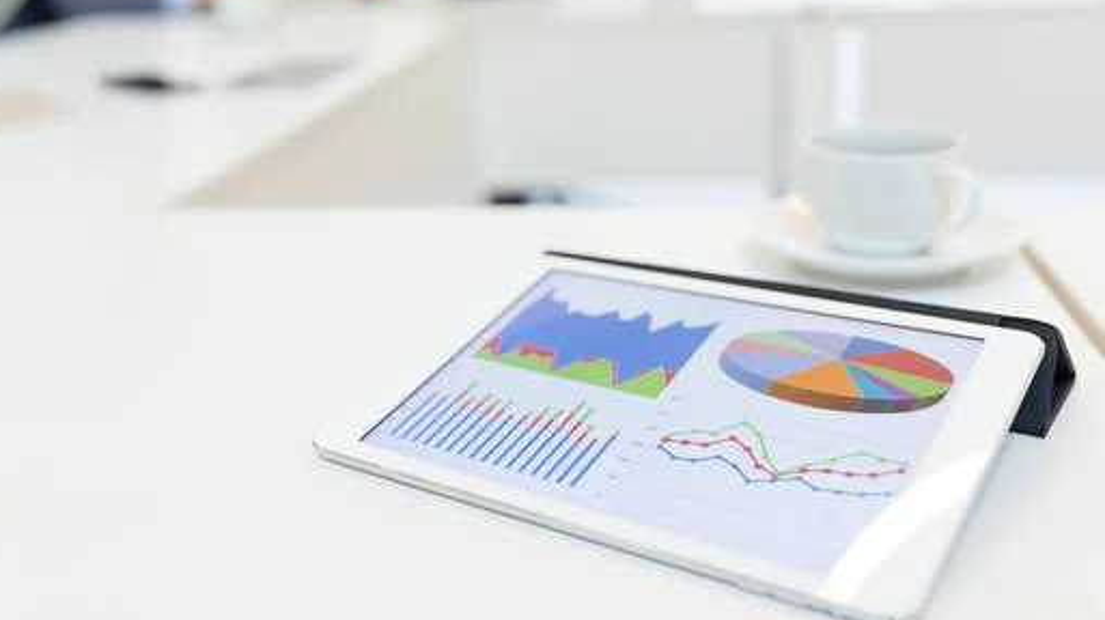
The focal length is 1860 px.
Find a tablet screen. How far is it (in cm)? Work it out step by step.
Position in the image: (692, 414)
Endpoints: (403, 401), (938, 427)
Apparent span = sqrt((938 - 403)**2 + (427 - 401)**2) = 536 px
True span ~ 22.0 cm
Distance = focal length * true span / apparent span = 1860 * 22.0 / 536 = 76.3 cm
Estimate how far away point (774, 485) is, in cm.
71.4
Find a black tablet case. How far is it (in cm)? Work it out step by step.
Position in the image: (1039, 390)
Endpoints: (548, 252), (1073, 377)
Apparent span = sqrt((1073 - 548)**2 + (377 - 252)**2) = 540 px
True span ~ 22.0 cm
Distance = focal length * true span / apparent span = 1860 * 22.0 / 540 = 75.8 cm
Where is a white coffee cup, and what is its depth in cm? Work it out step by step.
Position in the image: (886, 188)
Endpoints: (798, 184), (978, 192)
Apparent span = sqrt((978 - 798)**2 + (192 - 184)**2) = 180 px
True span ~ 9.0 cm
Distance = focal length * true span / apparent span = 1860 * 9.0 / 180 = 93.0 cm
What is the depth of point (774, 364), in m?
0.791
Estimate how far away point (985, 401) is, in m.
0.746
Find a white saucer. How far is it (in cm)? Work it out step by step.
Position in the image: (910, 268)
Endpoints: (750, 237), (1015, 252)
Apparent span = sqrt((1015 - 750)**2 + (252 - 237)**2) = 265 px
True span ~ 13.4 cm
Distance = focal length * true span / apparent span = 1860 * 13.4 / 265 = 94.1 cm
